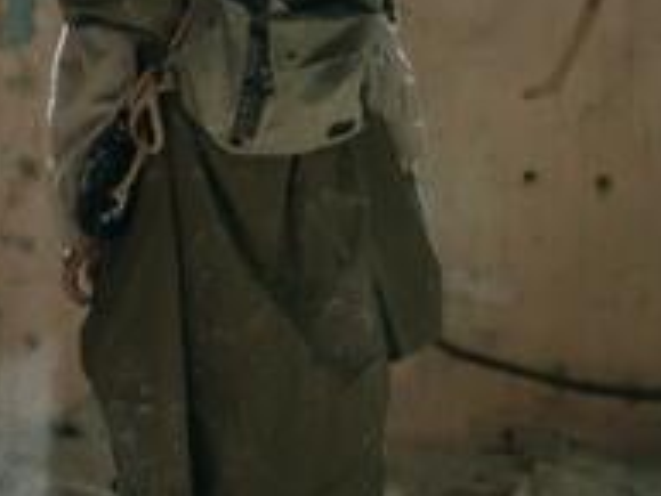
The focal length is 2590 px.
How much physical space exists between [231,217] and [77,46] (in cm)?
37

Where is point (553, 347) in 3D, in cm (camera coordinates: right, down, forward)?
(52, 23, 605)

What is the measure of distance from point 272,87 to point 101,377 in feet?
1.87

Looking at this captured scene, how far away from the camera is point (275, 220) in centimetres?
422

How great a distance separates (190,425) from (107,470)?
1.71 meters

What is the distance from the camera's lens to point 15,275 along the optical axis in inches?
237

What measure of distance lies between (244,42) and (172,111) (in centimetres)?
19

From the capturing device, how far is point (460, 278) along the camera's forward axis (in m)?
6.04

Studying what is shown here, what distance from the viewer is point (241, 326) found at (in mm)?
4213

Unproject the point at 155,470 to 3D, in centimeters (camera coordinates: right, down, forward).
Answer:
(-28, 36, 421)

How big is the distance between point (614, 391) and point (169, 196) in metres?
2.14

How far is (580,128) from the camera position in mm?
5980

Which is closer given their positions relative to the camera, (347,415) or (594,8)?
(347,415)

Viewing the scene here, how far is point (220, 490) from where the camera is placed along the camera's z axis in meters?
4.25

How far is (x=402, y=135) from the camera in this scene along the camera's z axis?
4319 millimetres

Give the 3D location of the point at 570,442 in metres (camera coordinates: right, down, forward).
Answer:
(0.56, 0.46, 6.07)

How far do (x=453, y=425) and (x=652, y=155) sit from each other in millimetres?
784

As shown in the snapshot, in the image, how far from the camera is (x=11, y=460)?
5.99 meters

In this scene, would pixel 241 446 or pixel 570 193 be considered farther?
pixel 570 193

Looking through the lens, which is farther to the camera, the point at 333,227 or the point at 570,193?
the point at 570,193

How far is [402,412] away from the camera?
610cm
